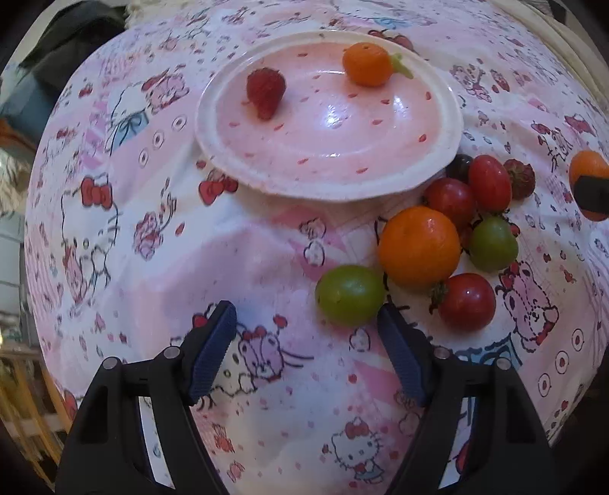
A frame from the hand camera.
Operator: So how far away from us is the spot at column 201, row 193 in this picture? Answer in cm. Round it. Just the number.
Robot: 14
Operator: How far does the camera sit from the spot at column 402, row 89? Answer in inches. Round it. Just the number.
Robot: 6
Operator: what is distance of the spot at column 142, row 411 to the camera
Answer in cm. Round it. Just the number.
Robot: 10
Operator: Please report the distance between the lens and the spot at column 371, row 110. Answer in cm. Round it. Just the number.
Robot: 16
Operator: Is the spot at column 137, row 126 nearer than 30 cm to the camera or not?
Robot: yes
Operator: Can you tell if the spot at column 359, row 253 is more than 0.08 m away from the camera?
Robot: yes
